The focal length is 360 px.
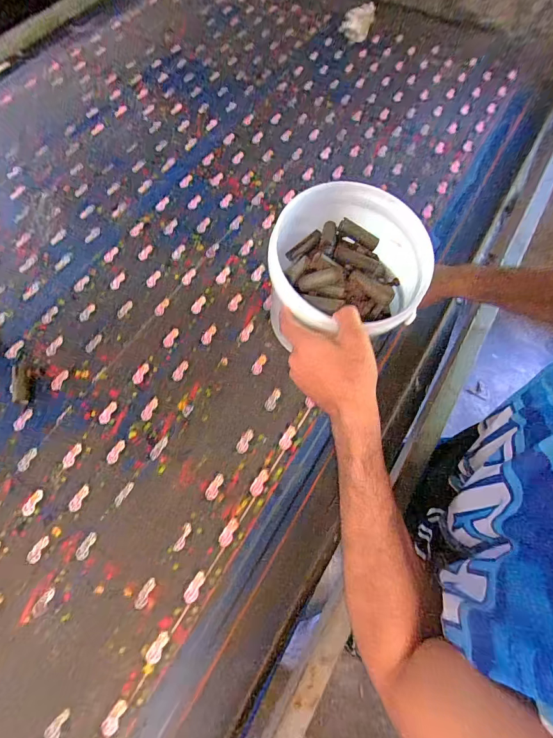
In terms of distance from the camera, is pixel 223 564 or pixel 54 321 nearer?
pixel 223 564

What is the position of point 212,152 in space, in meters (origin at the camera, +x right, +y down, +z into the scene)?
(-0.140, -0.476, 0.787)

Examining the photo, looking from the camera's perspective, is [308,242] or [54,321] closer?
[308,242]

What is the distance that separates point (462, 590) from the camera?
0.274 metres

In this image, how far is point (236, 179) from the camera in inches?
29.64

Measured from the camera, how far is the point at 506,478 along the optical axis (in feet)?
0.950

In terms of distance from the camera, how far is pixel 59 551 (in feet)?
1.557

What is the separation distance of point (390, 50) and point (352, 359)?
41.77 inches

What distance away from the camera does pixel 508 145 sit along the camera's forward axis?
84.4cm

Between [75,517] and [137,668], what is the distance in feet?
0.657

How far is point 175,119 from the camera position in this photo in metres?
0.833

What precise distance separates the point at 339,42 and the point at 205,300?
86.8cm

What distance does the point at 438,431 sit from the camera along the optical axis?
0.564 metres

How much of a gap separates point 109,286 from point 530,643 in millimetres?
693

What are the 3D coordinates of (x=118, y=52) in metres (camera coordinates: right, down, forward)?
(-0.485, -0.969, 1.093)

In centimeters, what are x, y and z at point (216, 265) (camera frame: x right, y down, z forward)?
(-11.2, -19.3, 66.6)

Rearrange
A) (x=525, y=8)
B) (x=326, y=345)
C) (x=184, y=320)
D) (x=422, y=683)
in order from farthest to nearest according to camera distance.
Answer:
(x=525, y=8) → (x=184, y=320) → (x=326, y=345) → (x=422, y=683)

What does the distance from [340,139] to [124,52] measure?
2.613 feet

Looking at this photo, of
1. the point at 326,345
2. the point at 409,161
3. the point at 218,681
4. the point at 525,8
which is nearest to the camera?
the point at 326,345

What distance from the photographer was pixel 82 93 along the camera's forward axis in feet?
2.797

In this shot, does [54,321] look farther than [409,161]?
No

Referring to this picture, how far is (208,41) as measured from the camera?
1004mm

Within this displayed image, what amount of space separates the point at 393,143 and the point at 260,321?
22.08 inches
